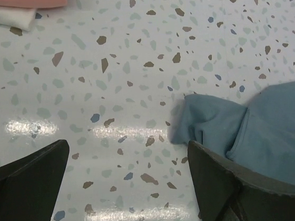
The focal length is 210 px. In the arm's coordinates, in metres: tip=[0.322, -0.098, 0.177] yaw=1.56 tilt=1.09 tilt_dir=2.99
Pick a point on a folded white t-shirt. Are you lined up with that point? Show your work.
Folded white t-shirt: pixel (4, 15)
Spot straight below the gripper: (103, 152)
Error right in the image ≈ -0.151 m
Error up in the image ≈ 0.192 m
Image right, in the arm's axes = (cos(yaw), sin(yaw)) = (cos(1.56), sin(1.56)) = (0.011, 1.000)
Image up, in the arm's axes = (-sin(yaw), cos(yaw)) = (-1.000, 0.011)
Move = error right * image right + error up * image up = -0.151 * (0.011, 1.000) + 0.192 * (-1.000, 0.011) = (-0.194, -0.149) m
Target = tip + move = (0.322, -0.098) + (-0.194, -0.149) = (0.128, -0.247) m
Length of the move = sqrt((-0.194)^2 + (-0.149)^2) = 0.245 m
Lined up (within 0.02 m)? 0.245 >= 0.02, so no
